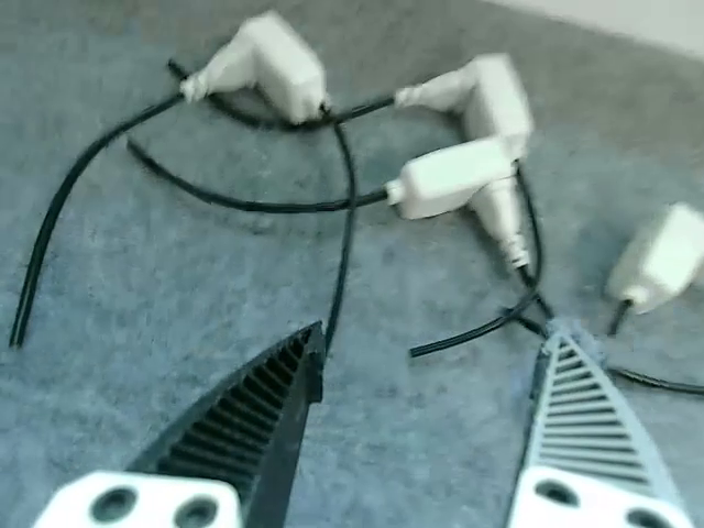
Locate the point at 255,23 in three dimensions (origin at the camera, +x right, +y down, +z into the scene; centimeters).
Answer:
(-4.5, -11.5, 23.7)

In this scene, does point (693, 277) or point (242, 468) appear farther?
point (693, 277)

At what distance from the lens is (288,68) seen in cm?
22.4

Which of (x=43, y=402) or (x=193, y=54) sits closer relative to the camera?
(x=43, y=402)

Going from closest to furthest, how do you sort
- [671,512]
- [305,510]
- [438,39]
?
1. [671,512]
2. [305,510]
3. [438,39]

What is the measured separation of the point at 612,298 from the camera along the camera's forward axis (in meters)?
0.228

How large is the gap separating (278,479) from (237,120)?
0.191 m

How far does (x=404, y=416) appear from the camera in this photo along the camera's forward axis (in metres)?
0.190

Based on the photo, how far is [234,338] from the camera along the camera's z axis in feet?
0.635

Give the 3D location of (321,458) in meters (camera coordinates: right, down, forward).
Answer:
(-0.011, 0.069, 0.179)

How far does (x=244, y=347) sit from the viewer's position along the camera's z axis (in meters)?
0.193

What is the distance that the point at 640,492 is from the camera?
7.3cm

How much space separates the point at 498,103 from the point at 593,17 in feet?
0.455

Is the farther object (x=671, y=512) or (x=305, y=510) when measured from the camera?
(x=305, y=510)

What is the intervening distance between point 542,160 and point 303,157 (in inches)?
4.91

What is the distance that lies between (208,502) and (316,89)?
19.2 centimetres

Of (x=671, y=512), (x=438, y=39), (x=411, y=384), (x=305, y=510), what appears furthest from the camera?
(x=438, y=39)

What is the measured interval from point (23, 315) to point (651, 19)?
14.63 inches

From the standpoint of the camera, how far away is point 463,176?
21.3cm

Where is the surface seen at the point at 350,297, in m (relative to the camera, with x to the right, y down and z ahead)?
(0.000, 0.014, 0.209)

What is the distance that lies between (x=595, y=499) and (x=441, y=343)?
0.129 meters

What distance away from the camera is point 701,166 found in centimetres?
27.4

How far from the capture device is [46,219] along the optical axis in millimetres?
202
